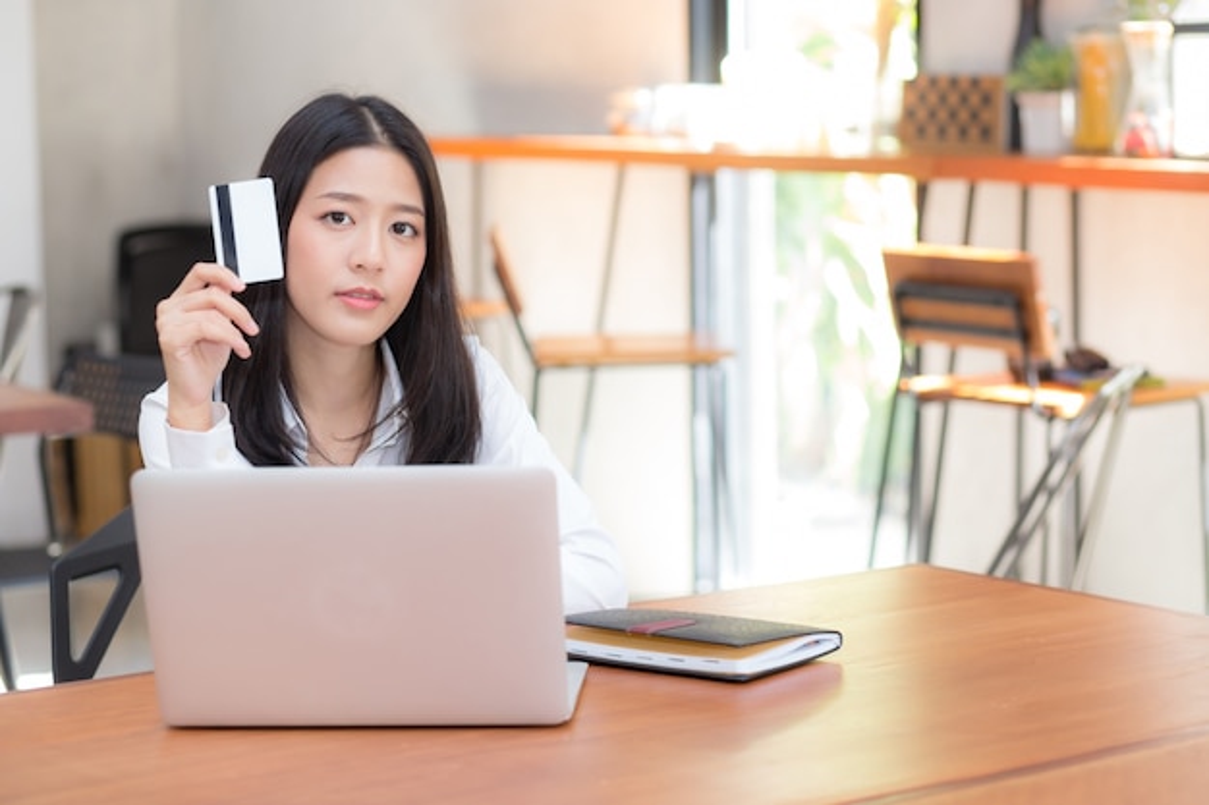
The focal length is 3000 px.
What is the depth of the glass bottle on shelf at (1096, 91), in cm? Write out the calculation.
Opposite edges: (1100, 30), (1102, 152)
True size ≈ 25.5 cm
Apparent size = √((1102 − 1100)² + (152 − 30)²) = 122 px
Depth = focal length × true size / apparent size = 3000 × 25.5 / 122 = 627.0 cm
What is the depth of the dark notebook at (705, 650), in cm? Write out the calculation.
Opposite edges: (567, 617), (840, 648)
True size ≈ 24.4 cm
Apparent size = √((840 − 567)² + (648 − 617)²) = 275 px
Depth = focal length × true size / apparent size = 3000 × 24.4 / 275 = 266.2 cm
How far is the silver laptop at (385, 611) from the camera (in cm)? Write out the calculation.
Opposite edges: (145, 602), (563, 602)
True size ≈ 32.6 cm
Apparent size = 563 − 145 = 418 px
Depth = focal length × true size / apparent size = 3000 × 32.6 / 418 = 234.0 cm
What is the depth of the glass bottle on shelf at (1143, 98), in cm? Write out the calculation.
Opposite edges: (1148, 20), (1146, 157)
True size ≈ 27.8 cm
Apparent size = √((1148 − 1146)² + (157 − 20)²) = 137 px
Depth = focal length × true size / apparent size = 3000 × 27.8 / 137 = 608.8 cm
